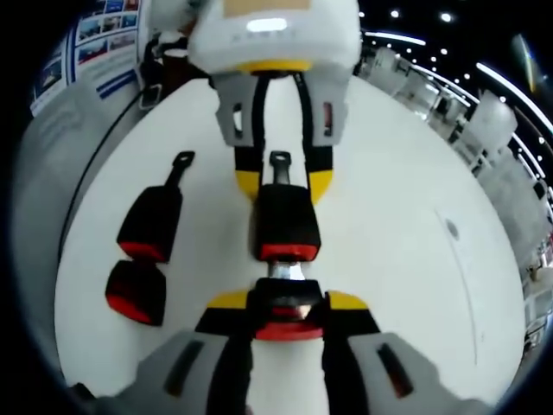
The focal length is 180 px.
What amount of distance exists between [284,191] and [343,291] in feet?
0.346

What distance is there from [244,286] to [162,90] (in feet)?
6.365

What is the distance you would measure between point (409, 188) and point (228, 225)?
287 mm

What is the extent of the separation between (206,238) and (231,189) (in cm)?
6.3

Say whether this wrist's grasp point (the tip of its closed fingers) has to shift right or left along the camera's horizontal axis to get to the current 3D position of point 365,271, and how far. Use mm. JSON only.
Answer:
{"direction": "right", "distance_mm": 77}

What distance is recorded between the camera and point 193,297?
0.122 metres

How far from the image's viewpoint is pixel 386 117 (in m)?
0.501

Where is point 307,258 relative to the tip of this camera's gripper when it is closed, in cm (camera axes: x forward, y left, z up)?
(1.6, -1.6, 2.5)

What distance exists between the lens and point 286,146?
10.21 inches

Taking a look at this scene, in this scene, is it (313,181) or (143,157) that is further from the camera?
(143,157)

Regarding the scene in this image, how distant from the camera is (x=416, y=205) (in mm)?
233

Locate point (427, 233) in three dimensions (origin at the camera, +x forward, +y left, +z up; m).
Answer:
(0.201, -0.208, -0.032)

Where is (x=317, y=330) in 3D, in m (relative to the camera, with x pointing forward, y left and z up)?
(0.100, -0.023, -0.078)

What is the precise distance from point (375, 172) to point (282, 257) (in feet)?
0.705

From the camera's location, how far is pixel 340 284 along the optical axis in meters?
0.148

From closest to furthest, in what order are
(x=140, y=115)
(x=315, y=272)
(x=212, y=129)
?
(x=315, y=272) < (x=212, y=129) < (x=140, y=115)

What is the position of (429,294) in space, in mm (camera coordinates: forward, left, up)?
(146, -174, -97)

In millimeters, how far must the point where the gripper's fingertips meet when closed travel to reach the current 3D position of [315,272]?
38

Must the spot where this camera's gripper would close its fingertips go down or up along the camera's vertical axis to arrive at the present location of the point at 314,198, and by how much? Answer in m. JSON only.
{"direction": "up", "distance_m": 0.074}

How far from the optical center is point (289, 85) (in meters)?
0.507

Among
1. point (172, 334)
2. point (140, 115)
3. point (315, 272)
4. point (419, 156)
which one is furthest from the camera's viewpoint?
point (140, 115)

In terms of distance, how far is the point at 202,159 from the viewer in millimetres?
219

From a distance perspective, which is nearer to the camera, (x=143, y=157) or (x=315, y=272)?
(x=315, y=272)

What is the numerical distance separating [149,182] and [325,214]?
215 millimetres

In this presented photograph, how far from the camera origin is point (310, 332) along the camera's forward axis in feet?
0.327

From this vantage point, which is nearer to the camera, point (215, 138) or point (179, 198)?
point (179, 198)

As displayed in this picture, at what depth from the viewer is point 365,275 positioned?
0.510 feet
